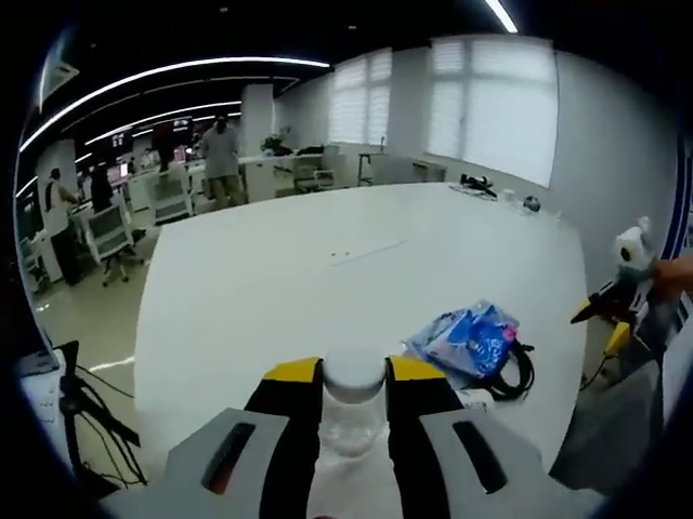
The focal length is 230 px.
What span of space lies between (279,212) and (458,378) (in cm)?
77.5

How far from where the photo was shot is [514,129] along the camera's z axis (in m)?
1.72

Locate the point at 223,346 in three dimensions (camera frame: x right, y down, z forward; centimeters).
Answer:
(-20.4, 13.8, 30.1)

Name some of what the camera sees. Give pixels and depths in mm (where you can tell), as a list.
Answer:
- coiled black cable [511, 373]
- clear plastic bottle [354, 406]
- blue packet [468, 342]: 271 mm
- white table [303, 280]: 468 mm

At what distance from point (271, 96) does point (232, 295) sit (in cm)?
595.4

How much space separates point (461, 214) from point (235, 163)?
250.8 centimetres

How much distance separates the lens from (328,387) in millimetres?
100

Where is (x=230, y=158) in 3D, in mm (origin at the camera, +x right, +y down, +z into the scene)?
(-1433, -1162, 2208)

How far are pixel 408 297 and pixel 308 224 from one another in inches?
16.82

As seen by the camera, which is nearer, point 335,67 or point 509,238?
point 509,238

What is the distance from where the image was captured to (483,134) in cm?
202.8

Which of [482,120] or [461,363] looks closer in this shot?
[461,363]

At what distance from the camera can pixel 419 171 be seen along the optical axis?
2297 mm

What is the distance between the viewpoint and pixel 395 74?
255.1cm

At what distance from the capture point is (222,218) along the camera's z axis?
29.95 inches

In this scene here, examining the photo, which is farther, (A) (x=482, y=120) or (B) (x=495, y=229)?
(A) (x=482, y=120)

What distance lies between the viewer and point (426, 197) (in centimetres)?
113.9

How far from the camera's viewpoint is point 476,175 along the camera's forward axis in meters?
2.27
